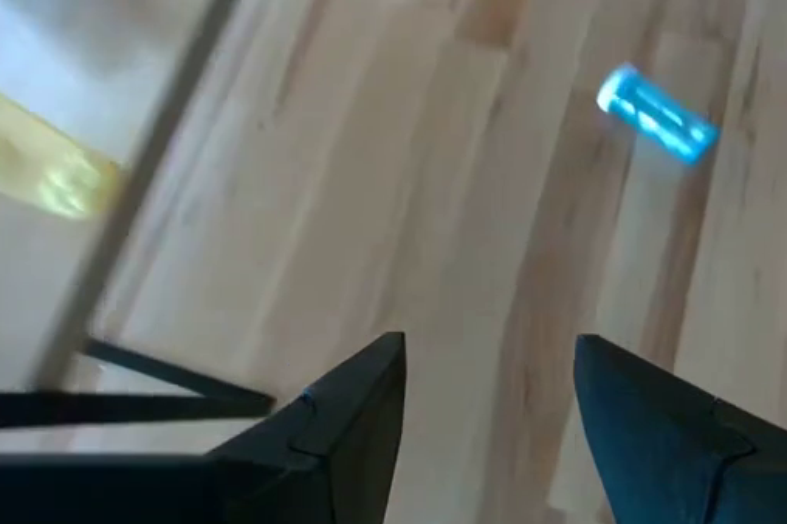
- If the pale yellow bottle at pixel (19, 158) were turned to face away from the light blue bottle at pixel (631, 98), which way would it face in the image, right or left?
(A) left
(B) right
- A
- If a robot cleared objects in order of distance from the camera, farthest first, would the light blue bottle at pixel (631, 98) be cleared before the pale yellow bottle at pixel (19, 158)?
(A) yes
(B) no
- A
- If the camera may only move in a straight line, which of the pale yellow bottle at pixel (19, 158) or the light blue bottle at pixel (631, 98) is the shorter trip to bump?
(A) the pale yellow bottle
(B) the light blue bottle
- A
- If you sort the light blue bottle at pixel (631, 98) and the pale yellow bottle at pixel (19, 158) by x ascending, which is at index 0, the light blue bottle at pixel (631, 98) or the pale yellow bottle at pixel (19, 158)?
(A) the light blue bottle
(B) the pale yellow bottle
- B
